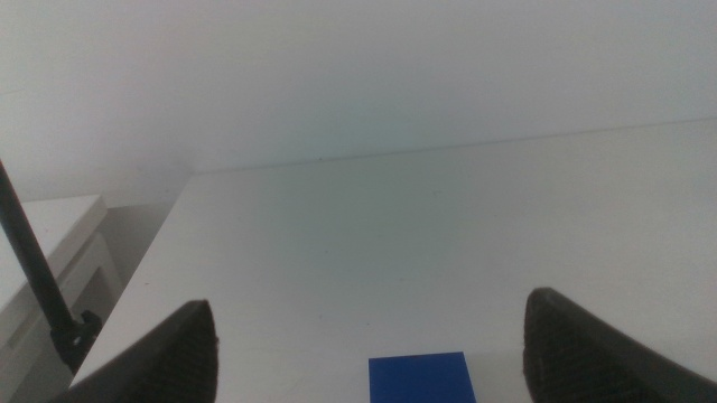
Relative to the TCP, is the dark rod located at (16, 225) off to the right? -> No
What forward advance puts the fingertips level with the dark rod located at (16, 225)? Reply in plain English. -> I'd say 29.6 cm.
